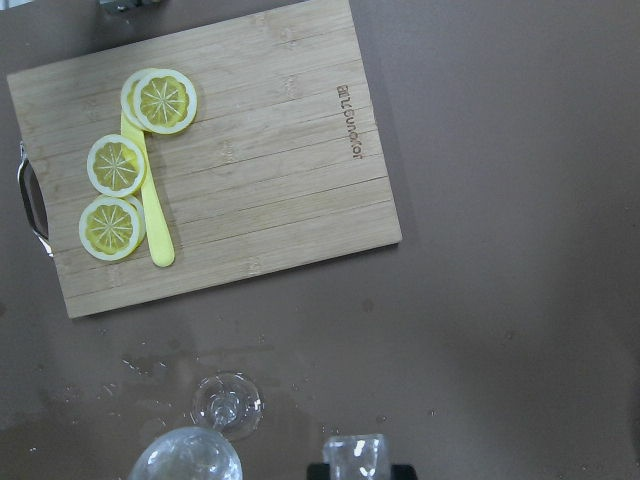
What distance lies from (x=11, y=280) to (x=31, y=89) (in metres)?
0.188

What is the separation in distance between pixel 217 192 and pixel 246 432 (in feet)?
0.789

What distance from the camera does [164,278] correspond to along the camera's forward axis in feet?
1.446

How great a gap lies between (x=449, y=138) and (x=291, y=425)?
12.74 inches

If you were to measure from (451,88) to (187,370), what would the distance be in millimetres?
379

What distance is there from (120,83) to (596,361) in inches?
20.96

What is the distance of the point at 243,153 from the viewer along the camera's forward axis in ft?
1.426

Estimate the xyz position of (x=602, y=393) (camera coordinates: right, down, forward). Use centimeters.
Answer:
(27.9, 15.4, 45.7)

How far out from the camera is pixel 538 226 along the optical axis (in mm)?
451

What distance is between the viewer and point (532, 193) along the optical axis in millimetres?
449

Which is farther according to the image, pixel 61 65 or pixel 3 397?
pixel 3 397

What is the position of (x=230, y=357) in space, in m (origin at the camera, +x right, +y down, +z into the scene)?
(-0.090, 0.118, 0.460)

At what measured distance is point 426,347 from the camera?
0.458 m

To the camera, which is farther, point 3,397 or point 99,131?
point 3,397

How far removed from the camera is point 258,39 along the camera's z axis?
43.0cm

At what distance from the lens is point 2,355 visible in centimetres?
46.3

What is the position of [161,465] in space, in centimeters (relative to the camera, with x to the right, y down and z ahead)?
(-10.5, 15.0, 30.4)

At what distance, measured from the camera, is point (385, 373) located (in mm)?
459

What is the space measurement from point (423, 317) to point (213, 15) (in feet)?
1.168

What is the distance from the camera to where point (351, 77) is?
0.430m
